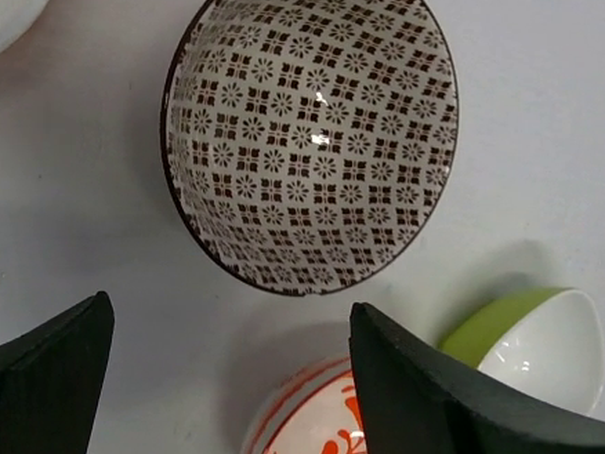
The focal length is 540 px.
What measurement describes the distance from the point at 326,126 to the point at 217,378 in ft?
0.42

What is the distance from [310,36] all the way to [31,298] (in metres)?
0.15

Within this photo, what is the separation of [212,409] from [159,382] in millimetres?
32

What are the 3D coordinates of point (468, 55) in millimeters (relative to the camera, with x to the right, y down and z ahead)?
(85, -88, 289)

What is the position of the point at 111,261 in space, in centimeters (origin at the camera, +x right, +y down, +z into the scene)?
(-7.9, 1.4, 21.7)

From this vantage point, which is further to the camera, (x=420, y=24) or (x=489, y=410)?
(x=420, y=24)

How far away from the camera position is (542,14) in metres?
0.31

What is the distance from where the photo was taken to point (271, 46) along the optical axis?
0.21 meters

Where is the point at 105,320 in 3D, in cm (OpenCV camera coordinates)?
(-5.3, 2.5, 13.9)

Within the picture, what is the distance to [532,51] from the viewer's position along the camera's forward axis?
312mm

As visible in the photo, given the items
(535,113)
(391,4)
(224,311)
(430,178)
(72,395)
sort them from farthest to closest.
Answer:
(535,113)
(224,311)
(430,178)
(391,4)
(72,395)

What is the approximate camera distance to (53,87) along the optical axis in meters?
0.19

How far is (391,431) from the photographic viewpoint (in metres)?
0.10

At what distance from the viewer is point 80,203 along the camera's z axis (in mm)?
207

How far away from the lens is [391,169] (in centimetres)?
22.4

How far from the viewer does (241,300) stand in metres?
0.25

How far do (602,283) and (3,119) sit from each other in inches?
15.22

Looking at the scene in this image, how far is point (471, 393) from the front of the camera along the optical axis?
0.281 ft

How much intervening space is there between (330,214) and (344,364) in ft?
0.20

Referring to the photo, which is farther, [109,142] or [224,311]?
[224,311]

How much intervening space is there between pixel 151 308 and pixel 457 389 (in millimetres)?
170

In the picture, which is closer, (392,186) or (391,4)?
(391,4)

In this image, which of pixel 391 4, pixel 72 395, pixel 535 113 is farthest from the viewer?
pixel 535 113
